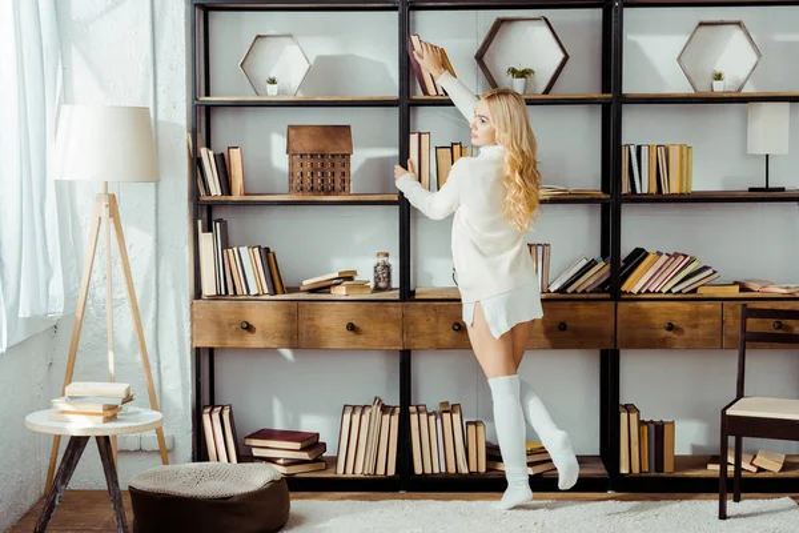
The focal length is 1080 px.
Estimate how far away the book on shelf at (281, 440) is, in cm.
510.2
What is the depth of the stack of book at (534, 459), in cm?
508.2
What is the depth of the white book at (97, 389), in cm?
408.2
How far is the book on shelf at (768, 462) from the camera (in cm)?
503.5
